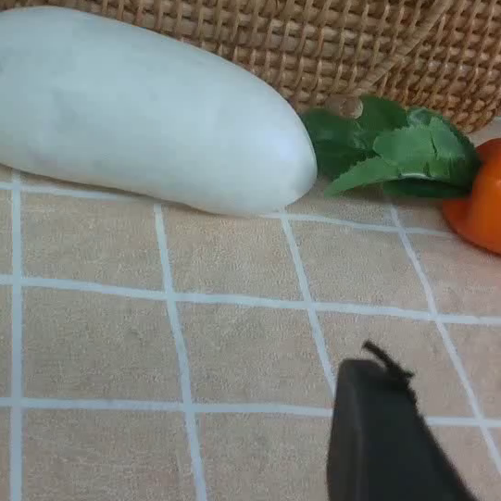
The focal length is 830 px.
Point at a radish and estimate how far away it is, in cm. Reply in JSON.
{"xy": [122, 110], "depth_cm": 26.8}
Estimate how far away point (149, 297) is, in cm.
27.4
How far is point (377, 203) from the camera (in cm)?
35.0
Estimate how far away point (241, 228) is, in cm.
31.3
